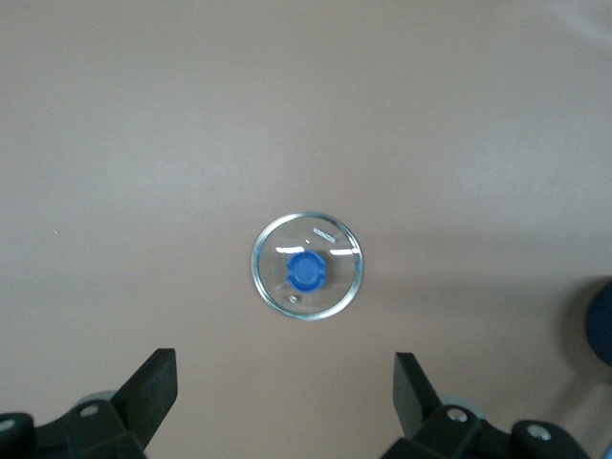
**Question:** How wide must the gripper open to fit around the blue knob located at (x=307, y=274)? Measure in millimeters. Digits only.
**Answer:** 55

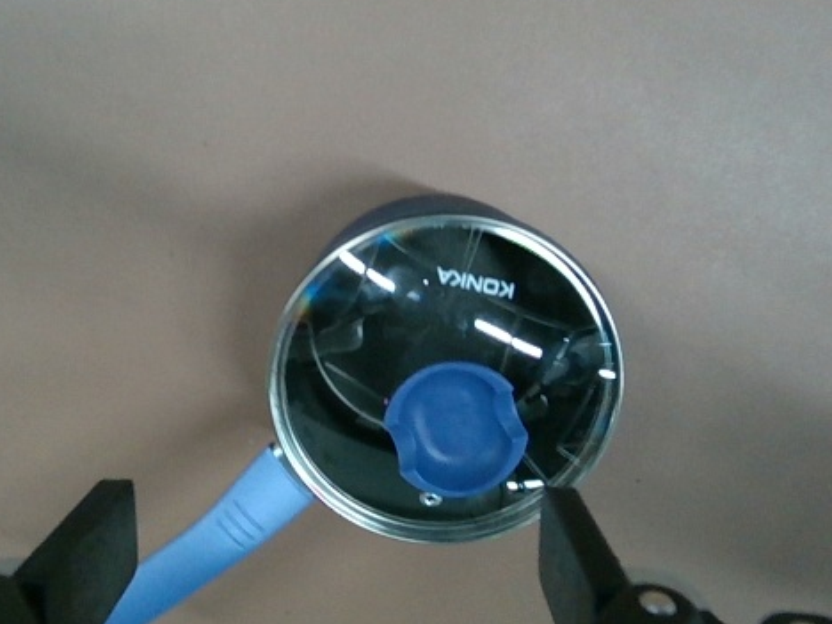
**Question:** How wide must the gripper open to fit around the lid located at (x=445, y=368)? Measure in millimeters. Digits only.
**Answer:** 165

